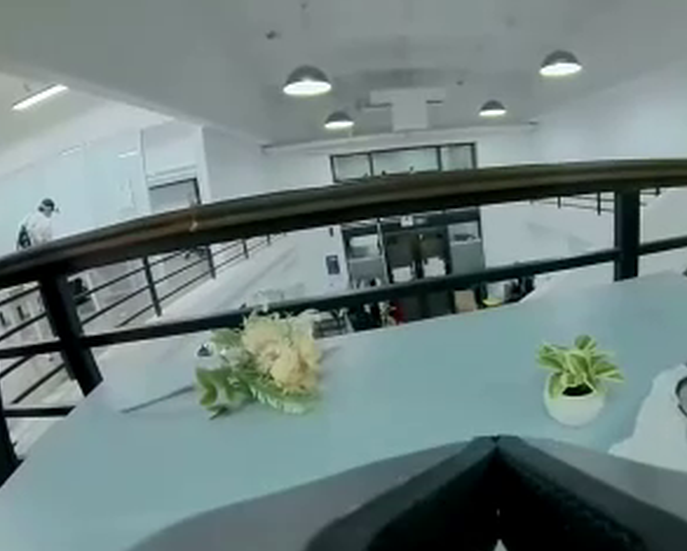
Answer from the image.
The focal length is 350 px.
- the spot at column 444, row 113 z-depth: 5.862 meters
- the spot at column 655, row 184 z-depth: 0.607 meters
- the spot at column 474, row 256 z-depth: 7.400 meters
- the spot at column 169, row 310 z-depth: 3.683 meters
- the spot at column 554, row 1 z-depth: 3.096 meters
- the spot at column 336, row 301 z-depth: 0.769 meters
